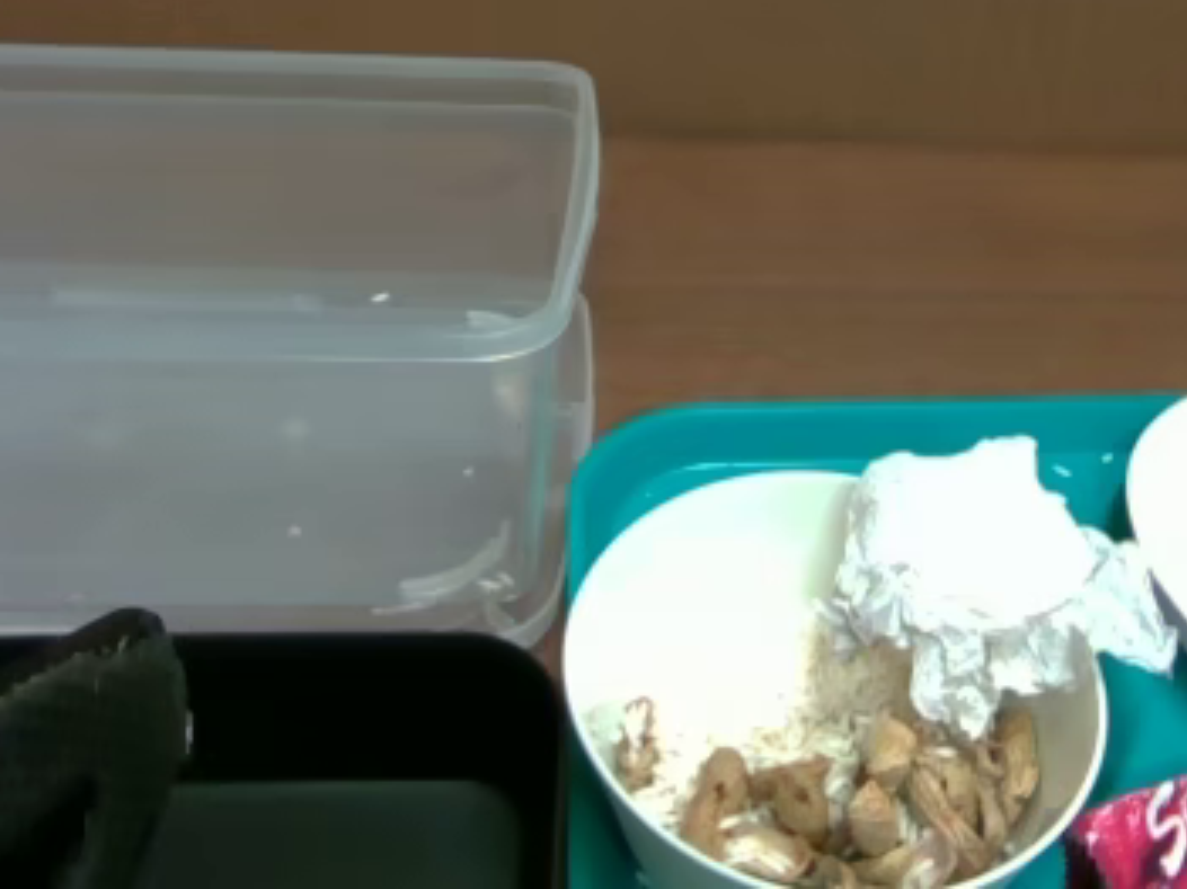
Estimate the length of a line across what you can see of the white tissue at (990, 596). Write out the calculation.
Physical span ~ 5.7 cm
Edges: (942, 459), (1024, 691)
Span in the image = sqrt((1024 - 942)**2 + (691 - 459)**2) = 246 px
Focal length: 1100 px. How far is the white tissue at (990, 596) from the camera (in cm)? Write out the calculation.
Distance from the camera = focal length * physical span / span in the image = 1100 * 5.7 / 246 = 25.5 cm
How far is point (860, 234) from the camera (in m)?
0.53
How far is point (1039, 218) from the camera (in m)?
0.56
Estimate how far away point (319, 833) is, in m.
0.25
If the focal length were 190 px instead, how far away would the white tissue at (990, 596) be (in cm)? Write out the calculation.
Distance from the camera = focal length * physical span / span in the image = 190 * 5.7 / 246 = 4.4 cm
